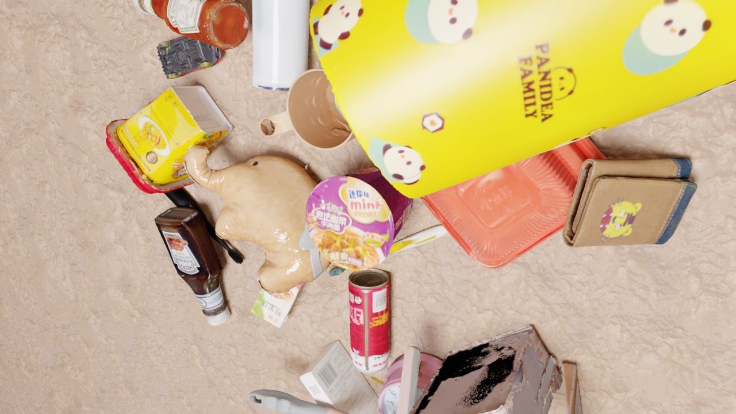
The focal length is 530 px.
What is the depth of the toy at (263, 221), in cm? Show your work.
Opposite edges: (206, 148), (278, 293)
Actual size: about 20.7 cm
Size in pixels = sqrt((278 - 206)^2 + (293 - 148)^2) = 162 px
Distance = focal length * actual size / size in pixels = 530 * 20.7 / 162 = 67.7 cm
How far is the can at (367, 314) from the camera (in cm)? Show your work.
Opposite edges: (369, 269), (369, 373)
Actual size: about 13.9 cm
Size in pixels = 373 - 269 = 104 px
Distance = focal length * actual size / size in pixels = 530 * 13.9 / 104 = 70.8 cm
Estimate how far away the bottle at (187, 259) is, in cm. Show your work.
Opposite edges: (171, 207), (223, 323)
Actual size: about 19.3 cm
Size in pixels = sqrt((223 - 171)^2 + (323 - 207)^2) = 127 px
Distance = focal length * actual size / size in pixels = 530 * 19.3 / 127 = 80.5 cm
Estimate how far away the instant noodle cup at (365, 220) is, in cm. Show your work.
Opposite edges: (305, 208), (411, 208)
Actual size: about 12.5 cm
Size in pixels = 411 - 305 = 106 px
Distance = focal length * actual size / size in pixels = 530 * 12.5 / 106 = 62.5 cm
